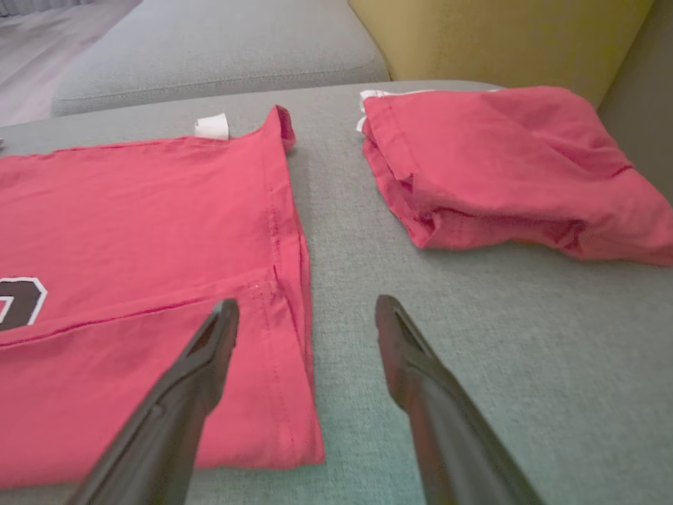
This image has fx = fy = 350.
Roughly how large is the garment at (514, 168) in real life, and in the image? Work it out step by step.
Physical size ≈ 17.0 cm
Endpoints: (367, 158), (644, 178)
Size in pixels = sqrt((644 - 367)^2 + (178 - 158)^2) = 278 px
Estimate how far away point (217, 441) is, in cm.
13.2
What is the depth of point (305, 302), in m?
0.172
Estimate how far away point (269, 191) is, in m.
0.215
